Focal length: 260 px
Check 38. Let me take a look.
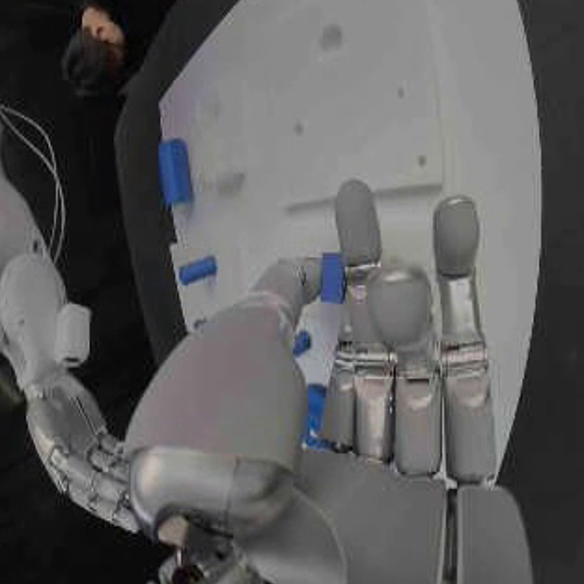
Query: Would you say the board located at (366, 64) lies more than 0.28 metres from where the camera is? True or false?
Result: false
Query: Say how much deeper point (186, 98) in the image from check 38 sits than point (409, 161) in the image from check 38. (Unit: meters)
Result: 0.14 metres
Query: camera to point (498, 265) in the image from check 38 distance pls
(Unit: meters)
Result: 0.10 metres
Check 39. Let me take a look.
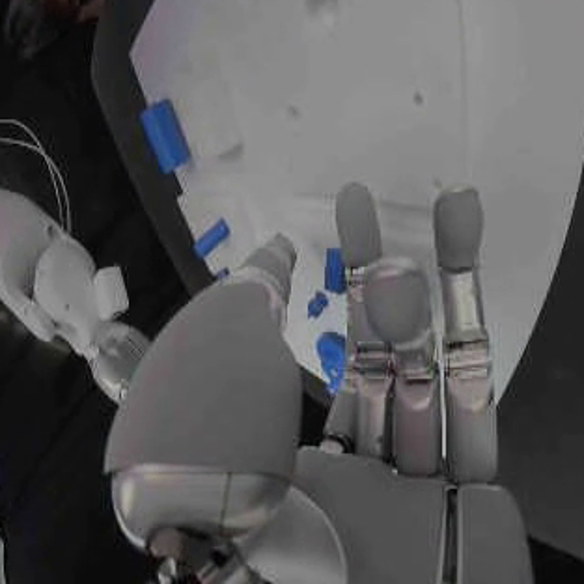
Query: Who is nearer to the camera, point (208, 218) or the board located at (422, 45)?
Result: the board located at (422, 45)
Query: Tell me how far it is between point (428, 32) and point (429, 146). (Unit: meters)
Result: 0.04 metres
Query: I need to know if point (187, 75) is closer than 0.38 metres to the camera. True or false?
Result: true
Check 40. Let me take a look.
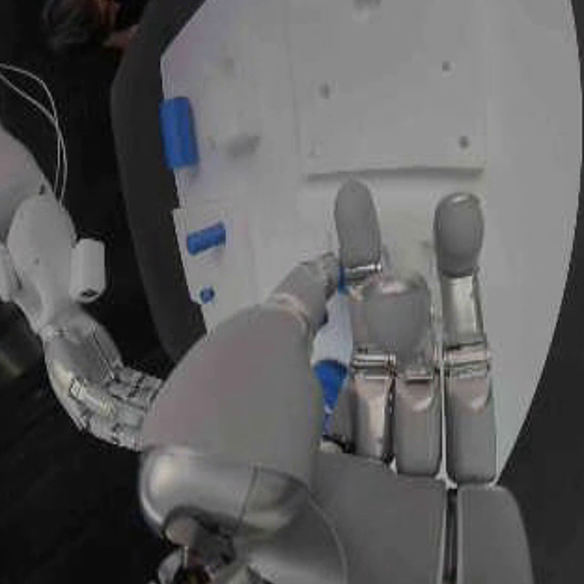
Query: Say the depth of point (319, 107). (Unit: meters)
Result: 0.14 metres
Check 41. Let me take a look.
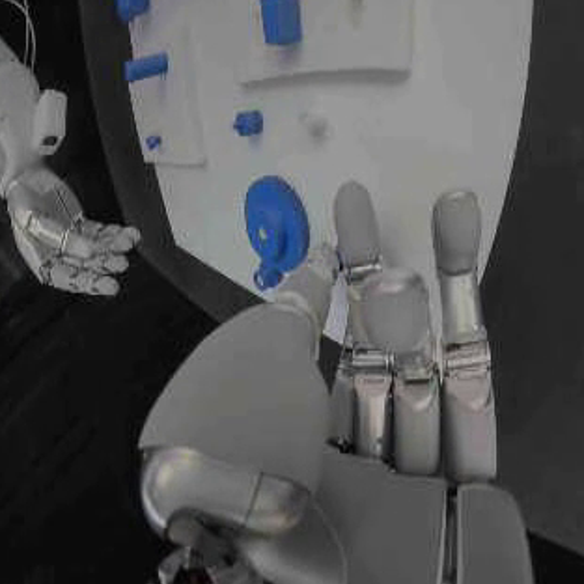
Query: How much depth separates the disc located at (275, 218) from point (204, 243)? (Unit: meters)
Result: 0.13 metres
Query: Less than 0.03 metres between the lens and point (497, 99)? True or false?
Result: false
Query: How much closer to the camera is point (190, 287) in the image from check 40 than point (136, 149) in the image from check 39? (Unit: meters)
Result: 0.08 metres
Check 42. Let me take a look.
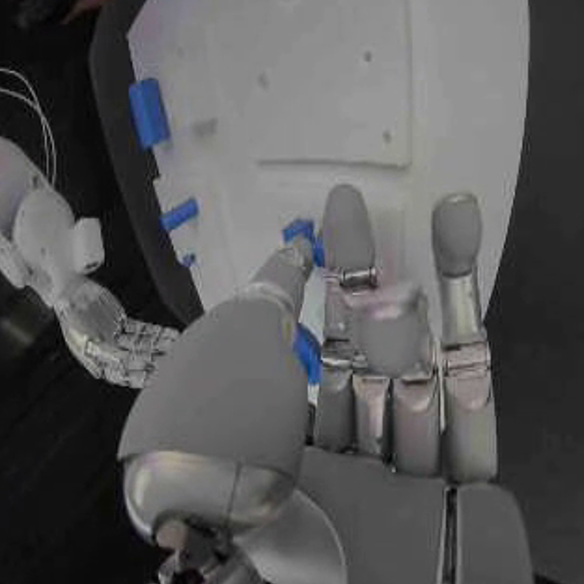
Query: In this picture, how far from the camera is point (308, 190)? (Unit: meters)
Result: 0.16 metres
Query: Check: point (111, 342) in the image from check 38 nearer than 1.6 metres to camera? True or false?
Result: true
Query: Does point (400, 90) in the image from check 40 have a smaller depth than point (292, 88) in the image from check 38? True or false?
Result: true
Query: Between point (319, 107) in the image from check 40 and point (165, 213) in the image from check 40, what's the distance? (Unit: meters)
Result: 0.31 metres
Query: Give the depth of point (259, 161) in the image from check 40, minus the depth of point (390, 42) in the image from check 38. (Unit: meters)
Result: 0.09 metres
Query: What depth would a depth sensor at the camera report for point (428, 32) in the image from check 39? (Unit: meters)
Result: 0.07 metres
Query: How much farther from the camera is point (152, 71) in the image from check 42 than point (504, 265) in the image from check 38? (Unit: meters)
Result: 0.13 metres
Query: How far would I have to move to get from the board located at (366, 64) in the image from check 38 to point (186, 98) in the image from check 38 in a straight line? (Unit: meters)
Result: 0.23 metres
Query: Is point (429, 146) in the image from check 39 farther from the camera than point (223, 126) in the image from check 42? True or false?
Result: false
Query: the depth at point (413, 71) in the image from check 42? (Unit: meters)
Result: 0.09 metres
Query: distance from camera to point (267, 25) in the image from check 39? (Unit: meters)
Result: 0.11 metres
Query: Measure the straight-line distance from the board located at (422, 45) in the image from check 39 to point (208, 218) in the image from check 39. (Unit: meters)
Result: 0.26 metres
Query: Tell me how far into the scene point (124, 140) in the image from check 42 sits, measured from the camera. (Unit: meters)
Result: 0.39 metres
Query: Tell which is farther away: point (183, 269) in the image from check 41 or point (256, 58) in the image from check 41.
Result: point (183, 269) in the image from check 41
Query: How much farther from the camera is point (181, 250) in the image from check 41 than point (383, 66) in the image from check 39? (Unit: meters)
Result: 0.29 metres
